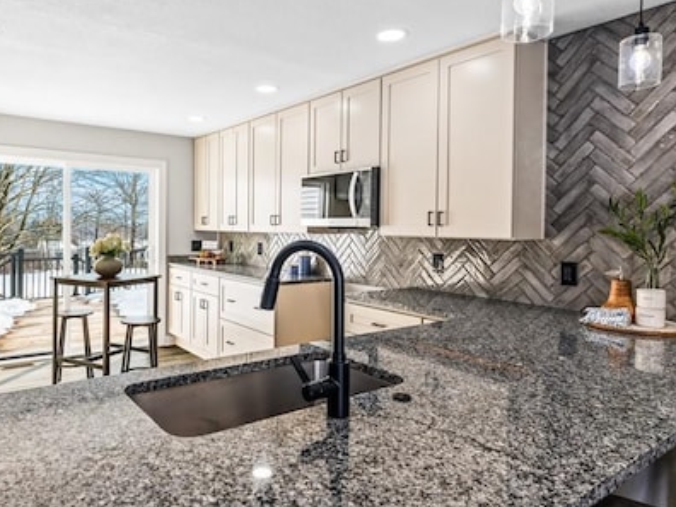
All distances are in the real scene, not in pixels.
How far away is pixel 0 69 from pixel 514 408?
3373 millimetres

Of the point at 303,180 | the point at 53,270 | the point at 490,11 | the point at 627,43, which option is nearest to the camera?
the point at 627,43

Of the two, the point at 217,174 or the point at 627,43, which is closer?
the point at 627,43

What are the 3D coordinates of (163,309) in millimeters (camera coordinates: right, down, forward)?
(-1929, 615, 5362)

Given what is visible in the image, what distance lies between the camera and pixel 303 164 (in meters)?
3.88

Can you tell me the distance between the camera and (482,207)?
2754mm

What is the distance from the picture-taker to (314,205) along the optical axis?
3645 mm

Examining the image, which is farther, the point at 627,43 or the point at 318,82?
the point at 318,82

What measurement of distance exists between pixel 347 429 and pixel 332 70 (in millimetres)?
2604

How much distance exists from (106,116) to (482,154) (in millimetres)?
3270

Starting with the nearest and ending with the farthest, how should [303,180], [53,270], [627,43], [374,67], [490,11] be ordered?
1. [627,43]
2. [490,11]
3. [374,67]
4. [303,180]
5. [53,270]

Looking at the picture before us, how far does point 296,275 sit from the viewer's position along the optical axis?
4083mm

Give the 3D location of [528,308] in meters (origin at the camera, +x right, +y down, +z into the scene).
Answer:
(0.98, 0.28, 2.79)

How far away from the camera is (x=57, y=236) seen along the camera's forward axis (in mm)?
4571

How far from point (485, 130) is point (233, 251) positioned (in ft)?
10.8

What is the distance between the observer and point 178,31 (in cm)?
246

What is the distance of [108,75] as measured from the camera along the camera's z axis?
310 cm

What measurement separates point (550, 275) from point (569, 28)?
127 cm

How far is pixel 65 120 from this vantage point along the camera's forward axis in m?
4.36

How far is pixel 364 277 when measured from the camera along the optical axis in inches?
154

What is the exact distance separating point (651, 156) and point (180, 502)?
99.4 inches

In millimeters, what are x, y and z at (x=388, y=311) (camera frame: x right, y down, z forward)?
(268, 323, 2910)

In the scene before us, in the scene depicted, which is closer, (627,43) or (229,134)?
(627,43)
